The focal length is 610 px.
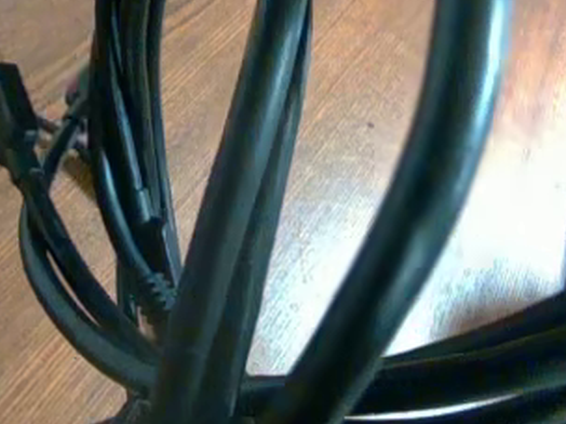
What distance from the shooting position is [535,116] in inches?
20.23

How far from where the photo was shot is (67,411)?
24.5 cm

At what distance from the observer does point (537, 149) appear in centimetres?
49.3

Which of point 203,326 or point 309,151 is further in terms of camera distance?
point 309,151

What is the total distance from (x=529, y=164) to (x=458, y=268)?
133 millimetres

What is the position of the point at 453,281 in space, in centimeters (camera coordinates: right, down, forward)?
(10.2, 4.3, 38.7)

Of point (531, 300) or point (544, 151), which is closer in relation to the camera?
point (531, 300)

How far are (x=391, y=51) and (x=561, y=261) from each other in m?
0.190

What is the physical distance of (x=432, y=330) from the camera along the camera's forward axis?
362 mm

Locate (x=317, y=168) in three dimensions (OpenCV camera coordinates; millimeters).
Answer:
(19, -27, 377)

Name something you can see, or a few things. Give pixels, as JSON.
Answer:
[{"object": "cables", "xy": [215, 199]}, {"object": "small plug", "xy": [2, 93]}]

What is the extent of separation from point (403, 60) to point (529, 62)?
0.146 metres

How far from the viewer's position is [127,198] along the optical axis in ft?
0.408

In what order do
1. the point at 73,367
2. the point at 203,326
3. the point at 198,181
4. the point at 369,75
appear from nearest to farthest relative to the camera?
the point at 203,326
the point at 73,367
the point at 198,181
the point at 369,75

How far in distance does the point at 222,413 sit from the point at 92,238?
0.724ft

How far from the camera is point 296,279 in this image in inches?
13.07

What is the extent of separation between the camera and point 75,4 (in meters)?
0.347

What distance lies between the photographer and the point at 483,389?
0.276 feet
